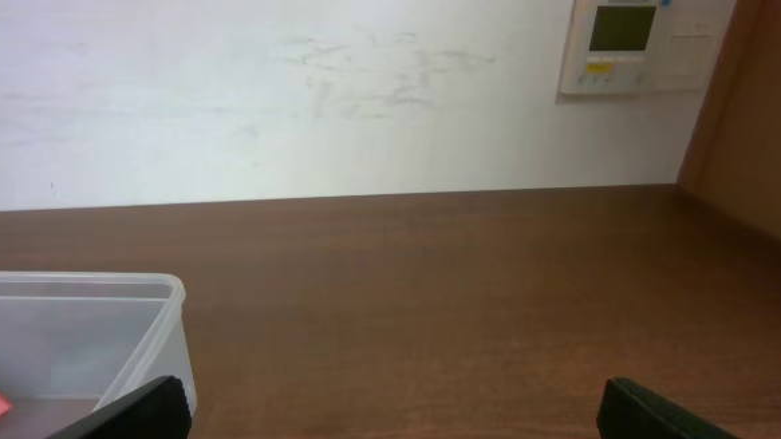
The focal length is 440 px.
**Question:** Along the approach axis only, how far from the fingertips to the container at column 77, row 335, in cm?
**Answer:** Approx. 15.6 cm

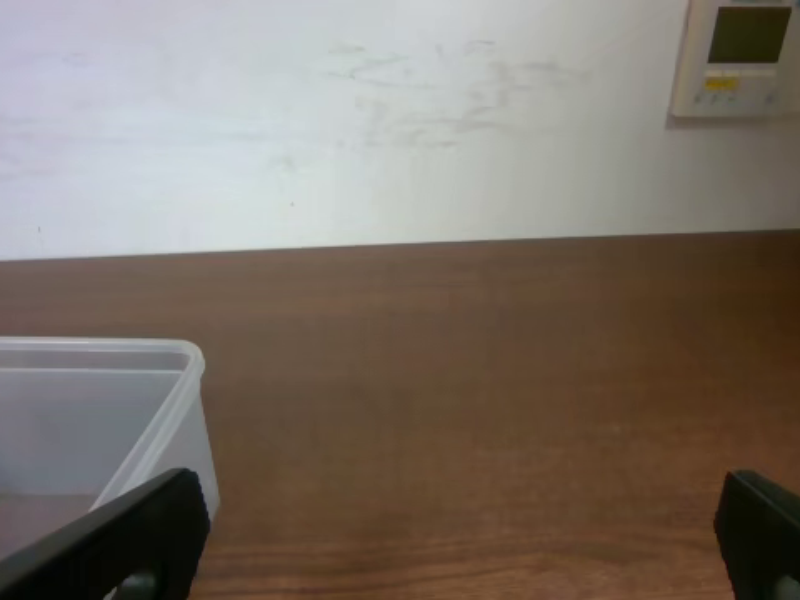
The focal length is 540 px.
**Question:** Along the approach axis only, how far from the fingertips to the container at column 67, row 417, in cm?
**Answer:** Approx. 15.6 cm

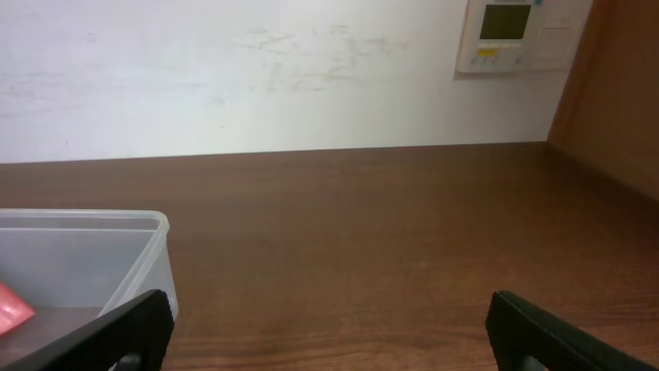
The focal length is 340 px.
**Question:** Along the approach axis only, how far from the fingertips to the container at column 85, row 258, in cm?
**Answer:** Approx. 15.6 cm

